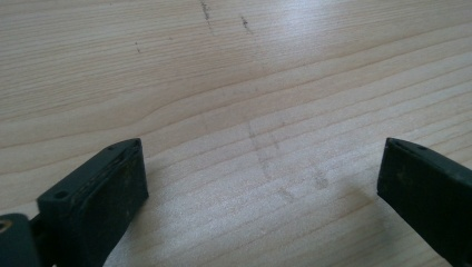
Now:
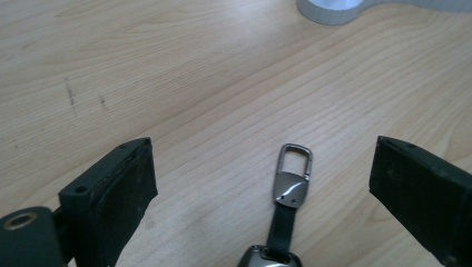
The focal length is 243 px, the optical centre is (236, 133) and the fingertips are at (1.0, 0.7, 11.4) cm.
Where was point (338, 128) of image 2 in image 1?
out of view
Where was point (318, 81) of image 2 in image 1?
out of view
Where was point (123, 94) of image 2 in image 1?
[270, 19]
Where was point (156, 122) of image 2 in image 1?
[316, 59]
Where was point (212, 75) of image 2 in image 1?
[381, 21]
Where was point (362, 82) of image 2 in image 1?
out of view
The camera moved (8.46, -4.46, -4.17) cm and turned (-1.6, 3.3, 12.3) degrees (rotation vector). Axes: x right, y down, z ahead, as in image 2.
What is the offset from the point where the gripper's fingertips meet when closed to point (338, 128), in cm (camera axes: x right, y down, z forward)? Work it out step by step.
Match in image 1: out of view, so can't triangulate
Depth by eye ≈ 17.4 cm
Right of the camera = (x - centre x) * depth / focal length = (338 - 236) * 17.4 / 243 = 7.3 cm
Down from the camera = (y - centre y) * depth / focal length = (128 - 133) * 17.4 / 243 = -0.4 cm
Offset = (right, down, depth) - fingertips = (7.3, -0.4, 17.4) - (1.0, 0.7, 11.4) = (6.3, -1.1, 6.0) cm
Would closing now pinch that exact spot? no
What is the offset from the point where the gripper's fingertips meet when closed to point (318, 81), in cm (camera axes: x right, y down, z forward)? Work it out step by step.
Match in image 1: out of view, so can't triangulate
Depth by eye ≈ 19.2 cm
Right of the camera = (x - centre x) * depth / focal length = (318 - 236) * 19.2 / 243 = 6.5 cm
Down from the camera = (y - centre y) * depth / focal length = (81 - 133) * 19.2 / 243 = -4.1 cm
Offset = (right, down, depth) - fingertips = (6.5, -4.1, 19.2) - (1.0, 0.7, 11.4) = (5.5, -4.8, 7.8) cm
Would closing now pinch that exact spot? no
